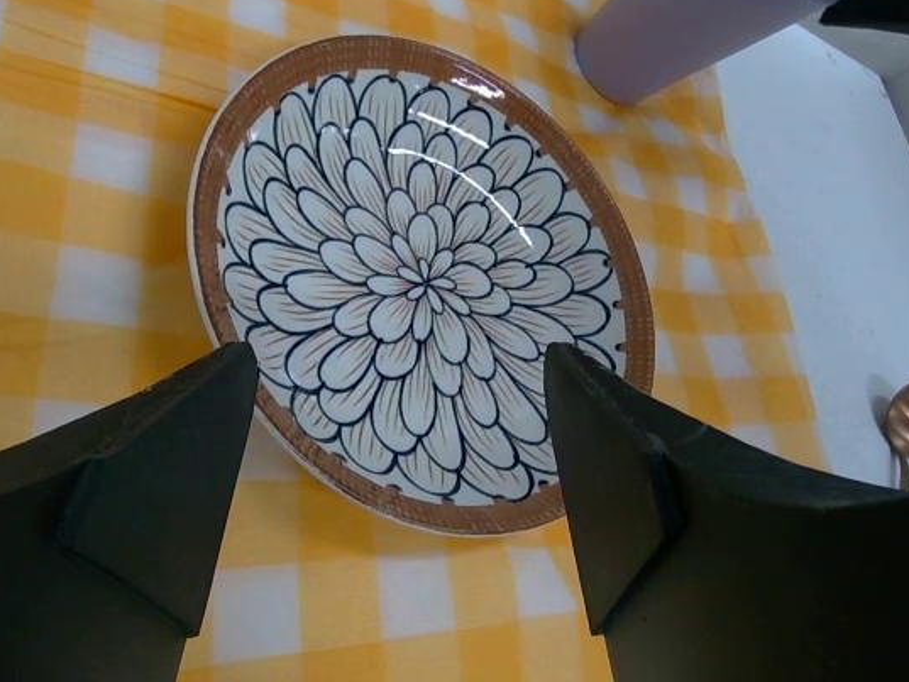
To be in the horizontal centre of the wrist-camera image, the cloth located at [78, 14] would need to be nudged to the right.
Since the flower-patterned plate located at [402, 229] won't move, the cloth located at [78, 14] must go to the right in the image to meet it.
